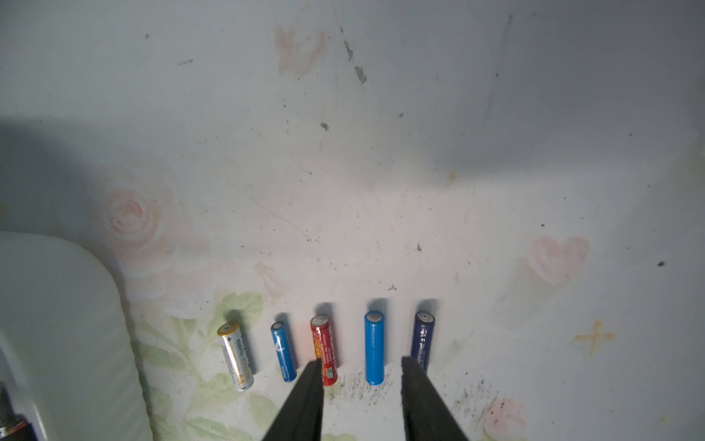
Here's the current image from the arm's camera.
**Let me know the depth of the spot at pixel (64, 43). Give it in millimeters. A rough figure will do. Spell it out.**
one hundred forty-four millimetres

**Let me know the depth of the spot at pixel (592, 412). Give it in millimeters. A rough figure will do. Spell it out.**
one hundred ninety millimetres

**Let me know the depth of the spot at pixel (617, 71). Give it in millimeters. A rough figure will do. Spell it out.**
one hundred thirty-two millimetres

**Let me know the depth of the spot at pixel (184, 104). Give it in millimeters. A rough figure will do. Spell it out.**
one hundred forty-eight millimetres

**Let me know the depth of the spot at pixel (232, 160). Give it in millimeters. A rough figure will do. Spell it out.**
one hundred fifty-five millimetres

